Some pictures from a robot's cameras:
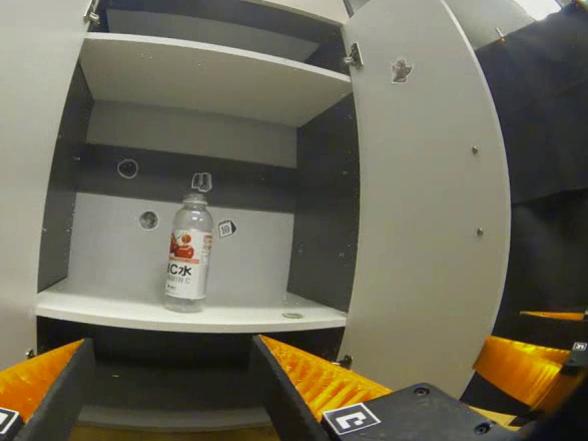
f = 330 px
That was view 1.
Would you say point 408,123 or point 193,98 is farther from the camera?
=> point 193,98
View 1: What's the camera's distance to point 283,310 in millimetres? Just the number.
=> 529
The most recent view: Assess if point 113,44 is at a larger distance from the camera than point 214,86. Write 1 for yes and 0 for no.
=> 0
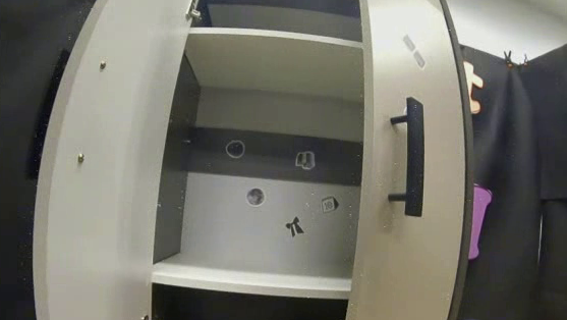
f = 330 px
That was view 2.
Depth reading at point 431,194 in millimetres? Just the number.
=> 390
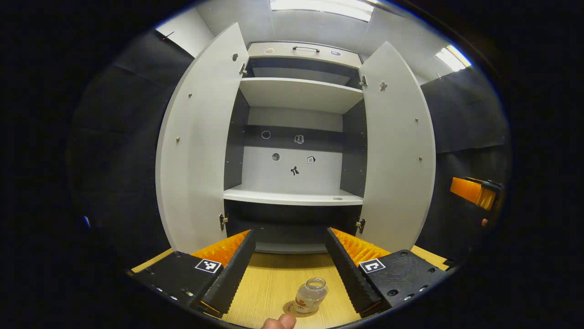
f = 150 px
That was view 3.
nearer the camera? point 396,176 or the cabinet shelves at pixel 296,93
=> point 396,176
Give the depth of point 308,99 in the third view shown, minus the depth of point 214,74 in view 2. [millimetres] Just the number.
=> -112
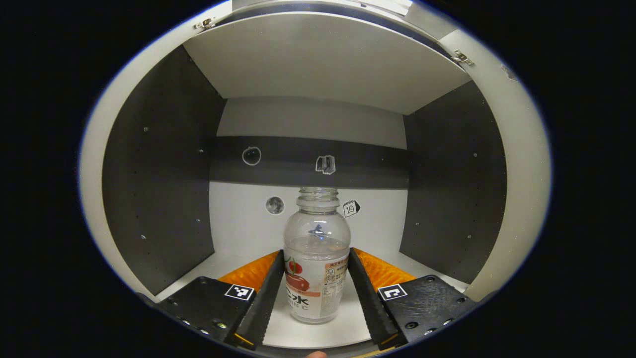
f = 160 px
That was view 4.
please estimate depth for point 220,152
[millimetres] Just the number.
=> 290
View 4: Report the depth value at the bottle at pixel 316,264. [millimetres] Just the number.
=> 107
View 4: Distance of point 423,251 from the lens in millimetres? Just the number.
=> 263
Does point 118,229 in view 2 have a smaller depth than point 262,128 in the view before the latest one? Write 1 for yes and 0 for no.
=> 1
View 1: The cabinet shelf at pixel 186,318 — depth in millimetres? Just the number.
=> 405
